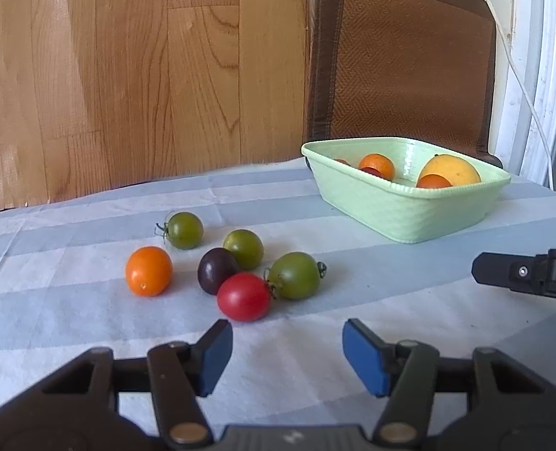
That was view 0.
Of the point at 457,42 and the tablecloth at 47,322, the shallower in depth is the tablecloth at 47,322.
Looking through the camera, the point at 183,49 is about 389 millimeters away.
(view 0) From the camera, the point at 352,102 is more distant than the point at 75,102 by 105 millimeters.
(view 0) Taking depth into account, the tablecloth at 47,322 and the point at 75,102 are 301 millimeters apart.
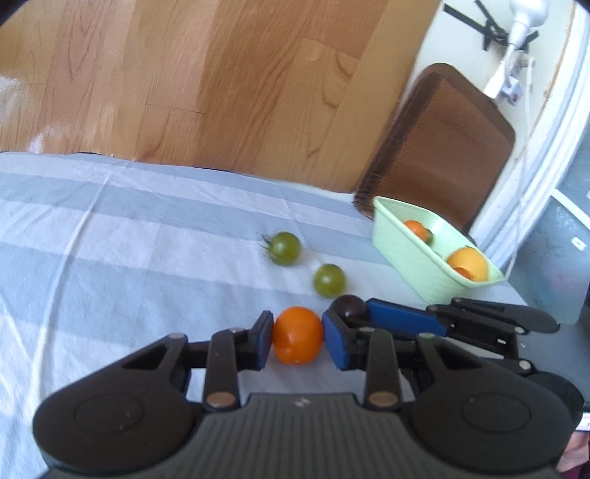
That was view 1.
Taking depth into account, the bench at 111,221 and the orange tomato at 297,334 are 182 millimeters apart.
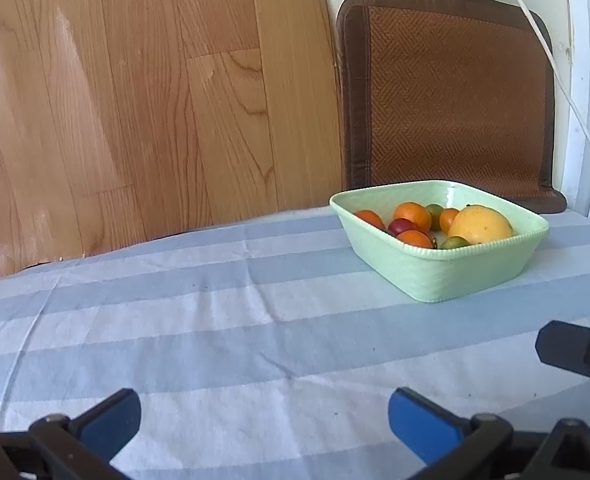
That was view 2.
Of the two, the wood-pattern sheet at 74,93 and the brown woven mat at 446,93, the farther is the brown woven mat.
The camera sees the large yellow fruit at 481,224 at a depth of 304 millimeters.
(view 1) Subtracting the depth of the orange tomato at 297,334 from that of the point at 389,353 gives -56 millimeters.
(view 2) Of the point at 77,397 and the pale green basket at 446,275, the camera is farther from the pale green basket at 446,275.
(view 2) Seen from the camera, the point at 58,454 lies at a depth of 63 millimeters.
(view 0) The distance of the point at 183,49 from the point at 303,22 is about 160 millimeters.
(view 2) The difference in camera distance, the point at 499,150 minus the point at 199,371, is 294 millimeters.
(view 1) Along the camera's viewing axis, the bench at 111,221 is 191 millimeters out.
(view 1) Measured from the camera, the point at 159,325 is 143 millimeters away.
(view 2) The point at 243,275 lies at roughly 371 millimeters from the camera.
